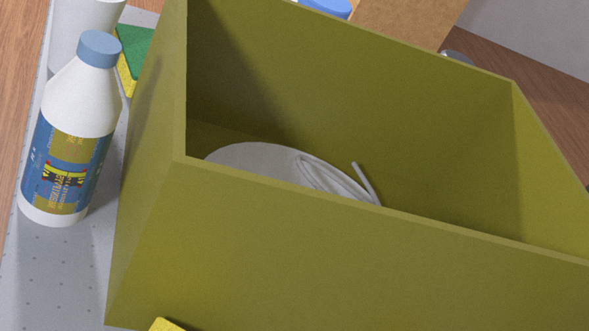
what depth is the bottle at pixel [72, 134] at
Give it in centimetres.
50.6

Is the separation between the spot at [157, 290] and the camera under 100cm?
Yes

how far away is the spot at [517, 250] from the camera in this shot
Give it in centimetres.
51.3

